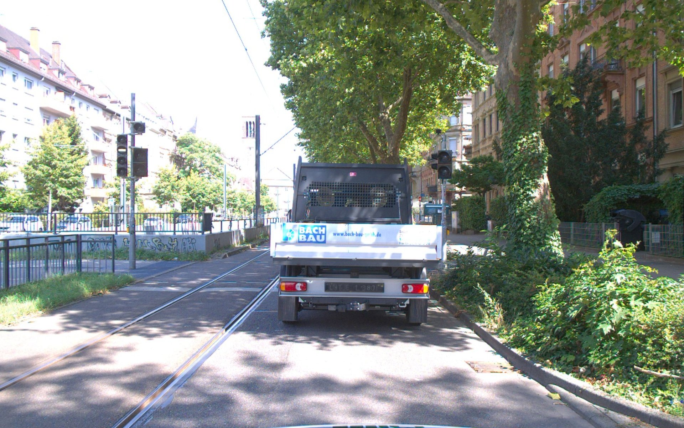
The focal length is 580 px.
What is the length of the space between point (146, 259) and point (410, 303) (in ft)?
43.2

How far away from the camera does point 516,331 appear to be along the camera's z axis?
22.5 feet

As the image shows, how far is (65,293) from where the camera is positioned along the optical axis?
998 centimetres

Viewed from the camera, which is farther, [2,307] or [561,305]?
[2,307]

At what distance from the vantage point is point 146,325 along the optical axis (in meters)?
7.87

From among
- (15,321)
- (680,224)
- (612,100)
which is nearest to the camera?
(15,321)

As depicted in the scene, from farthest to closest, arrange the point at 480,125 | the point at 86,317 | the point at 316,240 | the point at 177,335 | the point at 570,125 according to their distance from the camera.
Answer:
the point at 480,125, the point at 570,125, the point at 86,317, the point at 177,335, the point at 316,240

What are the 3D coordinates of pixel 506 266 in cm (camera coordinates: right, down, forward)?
(239, 81, 864)

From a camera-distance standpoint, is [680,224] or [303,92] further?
[303,92]

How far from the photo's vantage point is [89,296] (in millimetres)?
10242

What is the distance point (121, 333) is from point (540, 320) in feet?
16.9

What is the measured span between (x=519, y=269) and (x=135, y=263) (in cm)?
1097

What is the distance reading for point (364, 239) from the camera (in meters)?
6.78

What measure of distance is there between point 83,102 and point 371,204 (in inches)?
2829

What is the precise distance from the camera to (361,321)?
26.3ft

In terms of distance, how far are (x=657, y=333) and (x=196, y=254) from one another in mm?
16181

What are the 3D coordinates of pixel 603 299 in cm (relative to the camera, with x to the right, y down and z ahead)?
(242, 79, 543)

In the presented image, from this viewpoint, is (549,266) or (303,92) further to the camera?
(303,92)

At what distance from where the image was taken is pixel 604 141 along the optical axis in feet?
86.4

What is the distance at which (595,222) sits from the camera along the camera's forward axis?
2167cm

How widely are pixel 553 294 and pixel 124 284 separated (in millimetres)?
8885

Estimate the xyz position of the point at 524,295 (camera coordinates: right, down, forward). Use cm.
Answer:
(240, 109, 779)

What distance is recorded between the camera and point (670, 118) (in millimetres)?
26614
